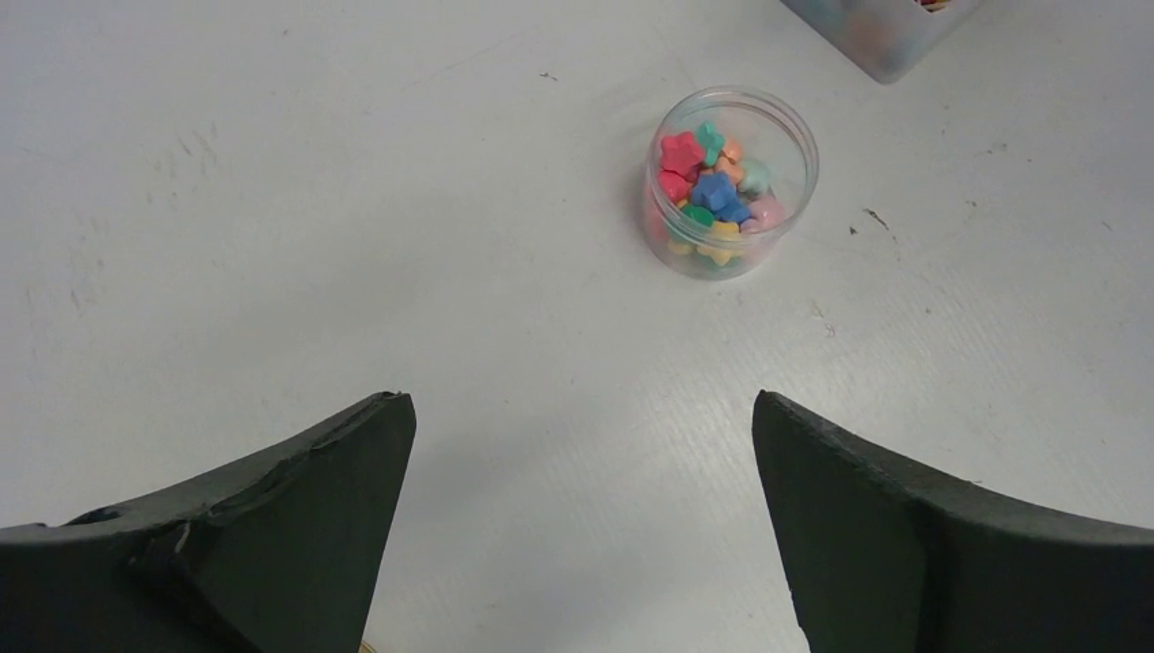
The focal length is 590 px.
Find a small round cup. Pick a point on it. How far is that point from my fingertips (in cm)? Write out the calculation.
Where the fingertips would meet: pixel (578, 406), depth ≈ 14.9 cm
Small round cup: pixel (751, 116), depth ≈ 30.0 cm
Ahead = object depth - fingertip depth = 30.0 - 14.9 = 15.1 cm
Right of the fingertips ≈ 8.7 cm
Down from the fingertips ≈ -12.9 cm
Distance = √(ahead² + right² + down²) = √(15.1² + 8.7² + (-12.9)²) = 21.7 cm
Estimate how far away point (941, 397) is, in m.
0.313
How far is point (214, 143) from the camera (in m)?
0.372
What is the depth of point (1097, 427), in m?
0.305
